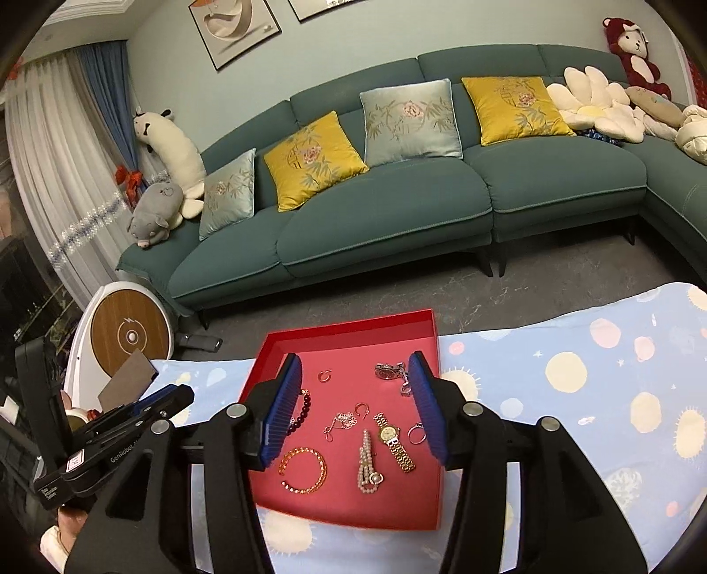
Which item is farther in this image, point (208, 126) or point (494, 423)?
point (208, 126)

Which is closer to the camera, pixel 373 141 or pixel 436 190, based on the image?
pixel 436 190

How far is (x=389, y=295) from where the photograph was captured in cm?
104.7

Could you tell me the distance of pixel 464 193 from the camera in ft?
2.30

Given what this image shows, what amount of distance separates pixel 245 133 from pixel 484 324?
1531mm

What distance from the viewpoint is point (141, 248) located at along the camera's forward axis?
107.2 centimetres

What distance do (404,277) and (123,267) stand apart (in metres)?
1.46

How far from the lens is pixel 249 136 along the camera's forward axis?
130.1 cm

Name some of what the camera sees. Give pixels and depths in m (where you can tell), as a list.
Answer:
- gold watch [393, 442]: 0.242 m
- bangle [305, 468]
- tray [353, 331]: 0.352 m

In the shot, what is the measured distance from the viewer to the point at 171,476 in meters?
0.05

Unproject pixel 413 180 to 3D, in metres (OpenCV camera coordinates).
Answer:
(0.193, -0.345, 0.823)

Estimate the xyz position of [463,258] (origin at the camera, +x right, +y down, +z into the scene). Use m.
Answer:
(0.451, -0.117, 1.049)

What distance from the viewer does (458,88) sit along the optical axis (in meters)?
0.93

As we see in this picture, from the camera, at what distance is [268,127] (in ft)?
4.13

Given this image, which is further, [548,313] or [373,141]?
[373,141]

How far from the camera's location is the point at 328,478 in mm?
232

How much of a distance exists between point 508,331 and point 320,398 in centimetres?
24.8

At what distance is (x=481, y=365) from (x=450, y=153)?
926 mm
